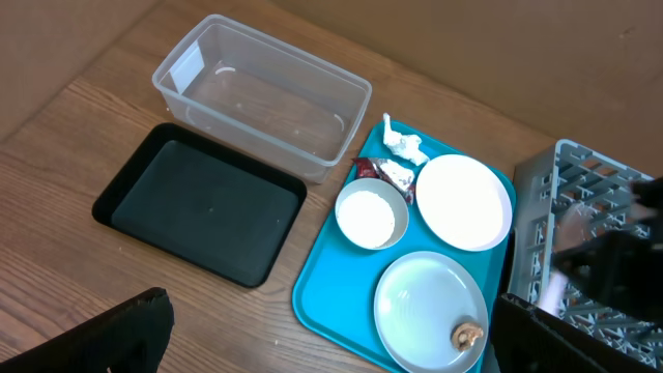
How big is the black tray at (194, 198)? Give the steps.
True size ≈ 27.5 cm
Opposite edges: (123, 167), (285, 238)
Size in pixels = sqrt((285 - 123)^2 + (238 - 167)^2) = 177 px
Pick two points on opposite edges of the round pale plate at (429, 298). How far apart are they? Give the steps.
True size ≈ 18.3 cm
Opposite edges: (374, 312), (486, 312)
Size in pixels = 486 - 374 = 112 px
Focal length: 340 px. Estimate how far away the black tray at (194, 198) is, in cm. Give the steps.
Depth = focal length * true size / size in pixels = 340 * 27.5 / 177 = 52.8 cm
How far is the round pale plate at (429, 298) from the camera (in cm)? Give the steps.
Depth = focal length * true size / size in pixels = 340 * 18.3 / 112 = 55.6 cm
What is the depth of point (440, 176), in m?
0.63
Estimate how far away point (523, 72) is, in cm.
64.8
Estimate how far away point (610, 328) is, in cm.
56.0
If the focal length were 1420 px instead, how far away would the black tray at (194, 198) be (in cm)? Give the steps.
Depth = focal length * true size / size in pixels = 1420 * 27.5 / 177 = 220.6 cm
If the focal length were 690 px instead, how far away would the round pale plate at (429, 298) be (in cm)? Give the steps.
Depth = focal length * true size / size in pixels = 690 * 18.3 / 112 = 112.7 cm
